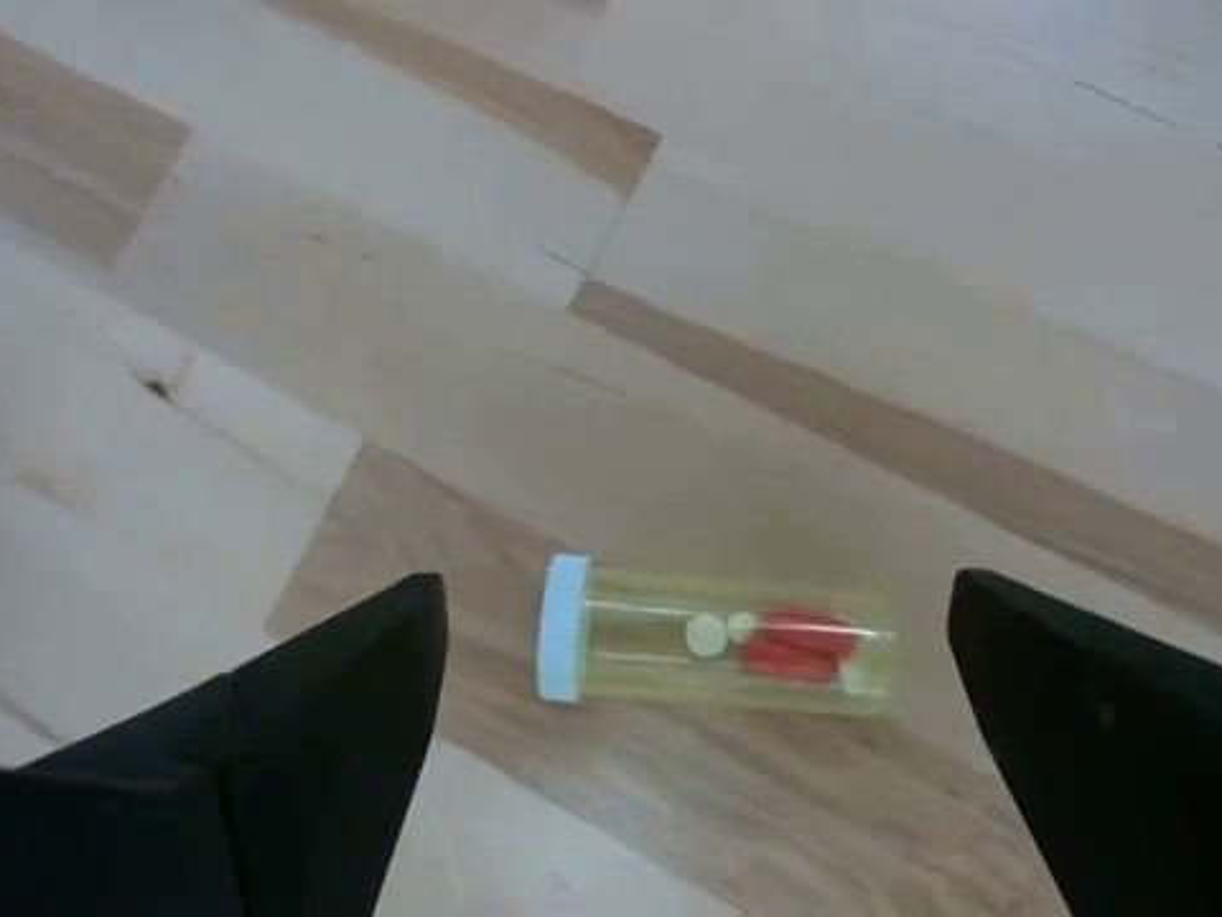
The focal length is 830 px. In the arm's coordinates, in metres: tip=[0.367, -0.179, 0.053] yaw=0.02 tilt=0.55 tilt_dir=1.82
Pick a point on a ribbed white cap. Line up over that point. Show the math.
Ribbed white cap: at (561, 648)
Going straight down, the gripper lands at: (724, 613)
Gap right in the picture ≈ -0.029 m
Gap up in the picture ≈ -0.006 m
Picture right, in the arm's axes = (cos(yaw), sin(yaw)) = (cos(0.02), sin(0.02)) = (1.000, 0.020)
Picture up, in the arm's axes = (-sin(yaw), cos(yaw)) = (-0.020, 1.000)
Move = gap right · picture right + gap up · picture up = -0.029 · (1.000, 0.020) + (-0.006) · (-0.020, 1.000) = (-0.029, -0.007) m
New position = tip + move = (0.367, -0.179) + (-0.029, -0.007) = (0.338, -0.186) m
Length of the move = √((-0.029)² + (-0.007)²) = 0.030 m
Lined up before moving (within 0.02 m)? 0.030 ≥ 0.02, so no
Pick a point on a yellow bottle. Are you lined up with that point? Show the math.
Yellow bottle: at (653, 635)
Going straight down, the gripper lands at: (724, 613)
Gap right in the picture ≈ -0.014 m
Gap up in the picture ≈ -0.004 m
Picture right, in the arm's axes = (cos(yaw), sin(yaw)) = (cos(0.02), sin(0.02)) = (1.000, 0.020)
Picture up, in the arm's axes = (-sin(yaw), cos(yaw)) = (-0.020, 1.000)
Move = gap right · picture right + gap up · picture up = -0.014 · (1.000, 0.020) + (-0.004) · (-0.020, 1.000) = (-0.014, -0.004) m
New position = tip + move = (0.367, -0.179) + (-0.014, -0.004) = (0.353, -0.183) m
Length of the move = √((-0.014)² + (-0.004)²) = 0.015 m
Lined up (within 0.02 m)? 0.015 < 0.02, so yes
